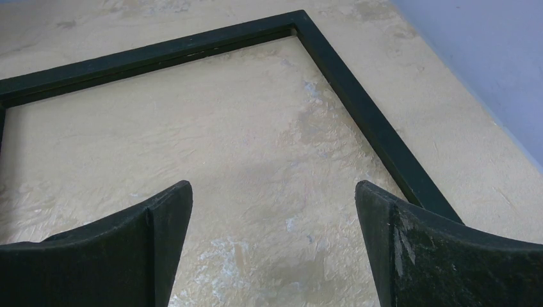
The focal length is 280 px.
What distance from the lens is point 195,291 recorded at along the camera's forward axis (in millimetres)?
187

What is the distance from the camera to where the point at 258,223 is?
0.693 feet

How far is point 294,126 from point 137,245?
0.188 metres

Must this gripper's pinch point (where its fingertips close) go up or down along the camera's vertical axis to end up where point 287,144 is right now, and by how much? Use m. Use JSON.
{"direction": "up", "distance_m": 0.027}

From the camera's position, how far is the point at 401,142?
0.801 ft

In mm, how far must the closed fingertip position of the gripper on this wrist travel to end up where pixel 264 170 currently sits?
85

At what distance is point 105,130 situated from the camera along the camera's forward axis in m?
0.255

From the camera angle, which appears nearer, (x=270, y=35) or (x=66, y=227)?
(x=66, y=227)

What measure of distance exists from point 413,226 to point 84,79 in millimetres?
322

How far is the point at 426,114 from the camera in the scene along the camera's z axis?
0.877 ft

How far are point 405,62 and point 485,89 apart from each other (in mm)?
86

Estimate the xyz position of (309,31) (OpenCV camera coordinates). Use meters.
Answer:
(0.038, -0.145, 0.317)

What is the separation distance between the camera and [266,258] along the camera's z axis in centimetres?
19.8

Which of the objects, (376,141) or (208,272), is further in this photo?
(376,141)

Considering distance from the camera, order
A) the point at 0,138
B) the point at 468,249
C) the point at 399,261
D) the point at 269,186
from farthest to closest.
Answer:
the point at 0,138 > the point at 269,186 > the point at 399,261 > the point at 468,249

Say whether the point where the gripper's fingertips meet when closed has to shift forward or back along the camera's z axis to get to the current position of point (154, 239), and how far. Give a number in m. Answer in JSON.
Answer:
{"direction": "back", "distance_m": 0.046}

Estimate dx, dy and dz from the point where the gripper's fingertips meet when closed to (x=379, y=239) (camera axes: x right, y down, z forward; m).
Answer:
(0.045, 0.019, -0.034)

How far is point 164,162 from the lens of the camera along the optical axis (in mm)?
238

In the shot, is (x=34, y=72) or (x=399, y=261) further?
(x=34, y=72)

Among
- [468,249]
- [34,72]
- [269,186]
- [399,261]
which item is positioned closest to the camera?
[468,249]

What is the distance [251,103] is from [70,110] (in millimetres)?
175

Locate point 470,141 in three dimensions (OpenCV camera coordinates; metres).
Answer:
(0.178, -0.016, 0.252)

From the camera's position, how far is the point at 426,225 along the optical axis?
0.085 metres

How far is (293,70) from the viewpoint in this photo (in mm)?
297

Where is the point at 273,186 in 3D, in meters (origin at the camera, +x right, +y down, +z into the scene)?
(-0.002, 0.023, 0.227)

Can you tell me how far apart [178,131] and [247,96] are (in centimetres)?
7.5

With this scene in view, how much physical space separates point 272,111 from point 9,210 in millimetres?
228
